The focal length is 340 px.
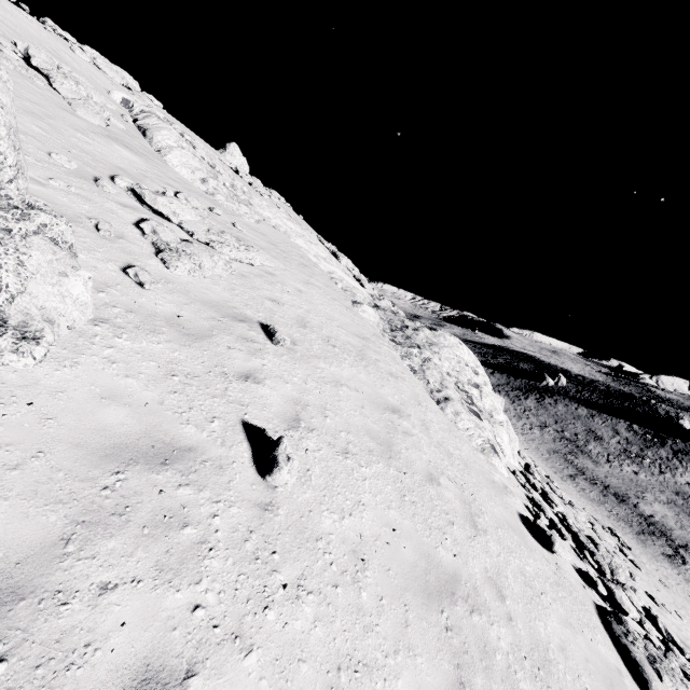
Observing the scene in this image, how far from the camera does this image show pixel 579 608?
727 cm

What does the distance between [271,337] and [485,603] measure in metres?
6.07

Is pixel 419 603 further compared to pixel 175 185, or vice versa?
pixel 175 185

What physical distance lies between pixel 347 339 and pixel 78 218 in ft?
23.8

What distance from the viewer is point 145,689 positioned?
2.34m

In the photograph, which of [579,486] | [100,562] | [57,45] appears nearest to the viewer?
[100,562]

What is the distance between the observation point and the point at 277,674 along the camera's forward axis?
2.86 metres

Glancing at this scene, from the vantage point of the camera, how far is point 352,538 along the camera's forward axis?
454cm

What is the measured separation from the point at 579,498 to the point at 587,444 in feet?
82.5

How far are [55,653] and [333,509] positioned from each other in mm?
3069

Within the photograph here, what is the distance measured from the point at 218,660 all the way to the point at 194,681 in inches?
8.2

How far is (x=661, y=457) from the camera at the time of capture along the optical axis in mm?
51938

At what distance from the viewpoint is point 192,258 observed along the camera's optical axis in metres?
8.06

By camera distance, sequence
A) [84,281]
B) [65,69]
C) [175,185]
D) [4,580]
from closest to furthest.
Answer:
[4,580], [84,281], [175,185], [65,69]

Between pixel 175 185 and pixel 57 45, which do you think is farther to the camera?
pixel 57 45

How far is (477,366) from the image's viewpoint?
696 inches

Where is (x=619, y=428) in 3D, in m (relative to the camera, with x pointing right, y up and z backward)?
(46.08, -14.03, -57.94)

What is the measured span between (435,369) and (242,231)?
957 cm

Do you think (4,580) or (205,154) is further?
(205,154)

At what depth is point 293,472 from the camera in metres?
4.57

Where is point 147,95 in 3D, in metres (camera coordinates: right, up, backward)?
(-13.75, 17.35, -23.98)

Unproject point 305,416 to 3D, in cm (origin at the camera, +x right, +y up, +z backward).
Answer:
(-70, -128, -614)

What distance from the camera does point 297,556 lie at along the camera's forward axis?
384 centimetres
